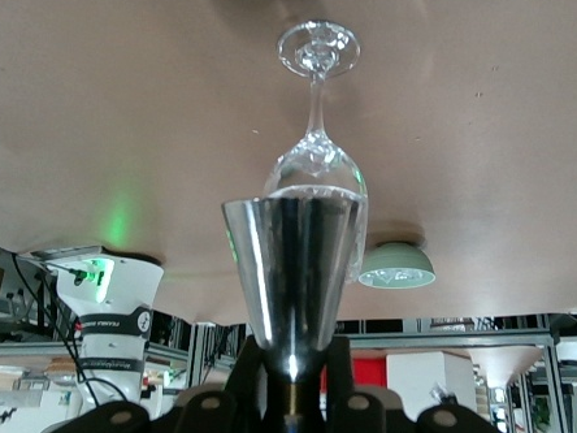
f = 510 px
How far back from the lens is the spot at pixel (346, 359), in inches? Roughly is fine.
~6 inches
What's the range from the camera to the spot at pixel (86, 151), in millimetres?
~611 millimetres
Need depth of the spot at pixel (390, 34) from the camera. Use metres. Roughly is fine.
~0.40 metres
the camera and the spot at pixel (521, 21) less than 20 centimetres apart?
No
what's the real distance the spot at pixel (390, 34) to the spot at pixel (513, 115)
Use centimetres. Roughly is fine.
~18 centimetres
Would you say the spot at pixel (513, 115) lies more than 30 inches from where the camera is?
No
